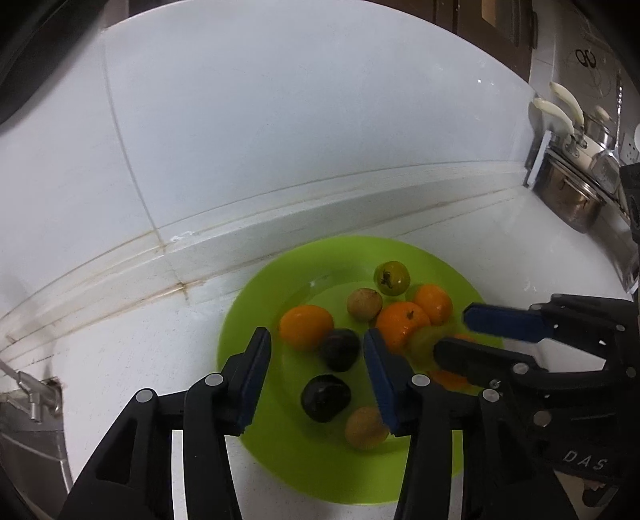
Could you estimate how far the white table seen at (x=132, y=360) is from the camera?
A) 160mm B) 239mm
A
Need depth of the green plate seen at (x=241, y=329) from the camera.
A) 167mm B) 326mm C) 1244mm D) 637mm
A
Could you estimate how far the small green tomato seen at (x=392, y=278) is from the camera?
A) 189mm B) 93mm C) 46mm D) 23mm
A
